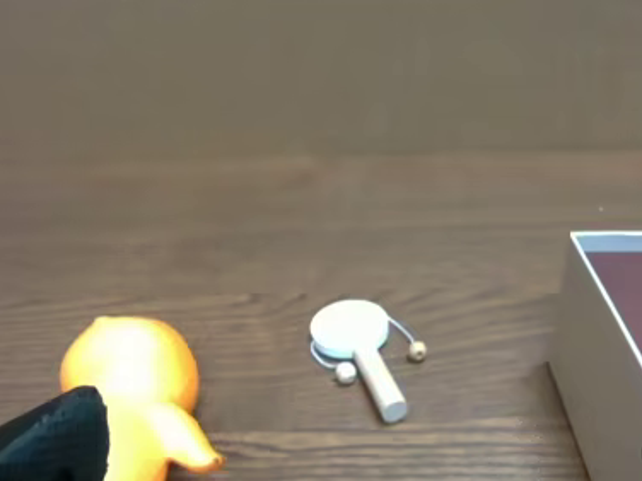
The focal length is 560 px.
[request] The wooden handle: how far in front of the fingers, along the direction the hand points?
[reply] About 0.153 metres.
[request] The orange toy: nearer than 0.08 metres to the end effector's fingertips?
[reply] No.
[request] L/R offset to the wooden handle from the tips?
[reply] 0.003 metres right.
